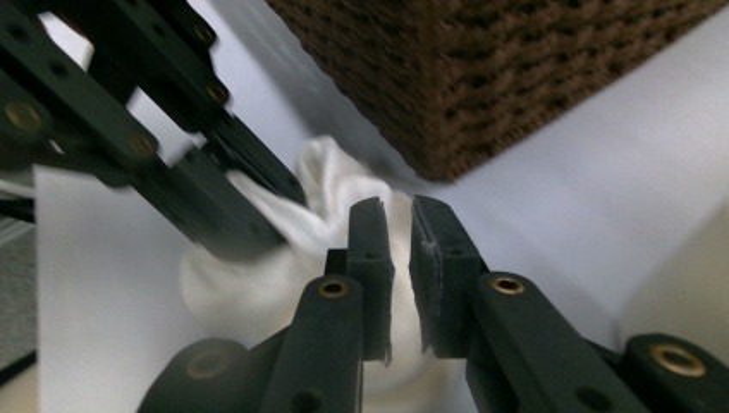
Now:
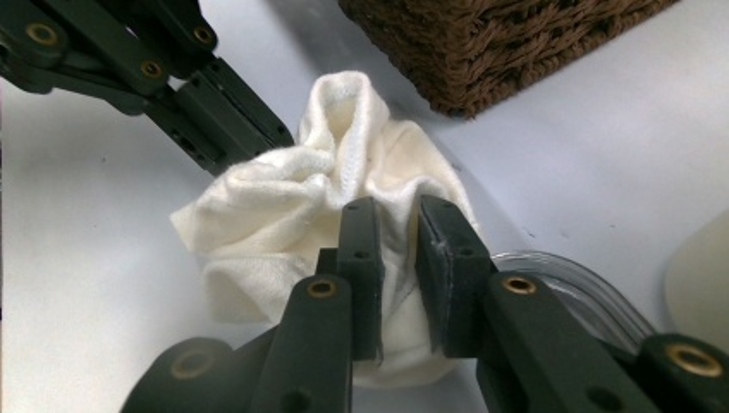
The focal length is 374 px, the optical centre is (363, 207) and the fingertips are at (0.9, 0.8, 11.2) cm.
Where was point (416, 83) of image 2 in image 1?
[404, 156]
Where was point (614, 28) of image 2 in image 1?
[567, 102]
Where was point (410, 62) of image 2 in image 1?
[396, 138]
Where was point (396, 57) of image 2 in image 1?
[385, 133]
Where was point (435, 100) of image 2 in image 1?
[419, 170]
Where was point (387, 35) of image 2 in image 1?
[377, 114]
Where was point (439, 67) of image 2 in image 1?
[420, 145]
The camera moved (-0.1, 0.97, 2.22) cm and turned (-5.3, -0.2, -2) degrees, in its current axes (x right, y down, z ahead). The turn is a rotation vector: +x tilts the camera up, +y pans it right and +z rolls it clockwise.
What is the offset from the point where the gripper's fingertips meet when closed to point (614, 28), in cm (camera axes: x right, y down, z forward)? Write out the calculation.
In image 1: (567, 102)
Lens distortion: small
Without the rotation = (567, 102) rotated by (5.3, 0.2, 2) degrees = (579, 71)
Disparity in y = 71 - 28 = 43 px
Pixels from centre = 71 - 207 = -136 px
Depth = (focal length · move down - pixels from centre · move ahead) / disparity = (374 · 0.97 - (-136) · 2.22) / 43 = (362.78 - (-301.92)) / 43 = 664.7 / 43 = 15.5 cm
Right of the camera = (x - centre x) · depth / focal length = (614 - 363) · 15.5 / 374 = 10.4 cm
Down from the camera = (y - centre y) · depth / focal length = (28 - 207) · 15.5 / 374 = -7.4 cm
From the fingertips = (right, down, depth) - fingertips = (10.4, -7.4, 15.5) - (0.9, 0.8, 11.2) = (9.5, -8.2, 4.3) cm
Between the fingers? no
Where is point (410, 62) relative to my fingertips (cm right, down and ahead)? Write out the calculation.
In image 1: (396, 138)
Lens distortion: small
Without the rotation = (396, 138) rotated by (5.3, 0.2, 2) degrees = (401, 103)
Disparity in y = 103 - 62 = 41 px
Pixels from centre = 103 - 207 = -104 px
Depth = (focal length · move down - pixels from centre · move ahead) / disparity = (374 · 0.97 - (-104) · 2.22) / 41 = (362.78 - (-230.88)) / 41 = 593.66 / 41 = 14.5 cm
Right of the camera = (x - centre x) · depth / focal length = (410 - 363) · 14.5 / 374 = 1.8 cm
Down from the camera = (y - centre y) · depth / focal length = (62 - 207) · 14.5 / 374 = -5.6 cm
From the fingertips = (right, down, depth) - fingertips = (1.8, -5.6, 14.5) - (0.9, 0.8, 11.2) = (0.9, -6.4, 3.3) cm
Between the fingers? no
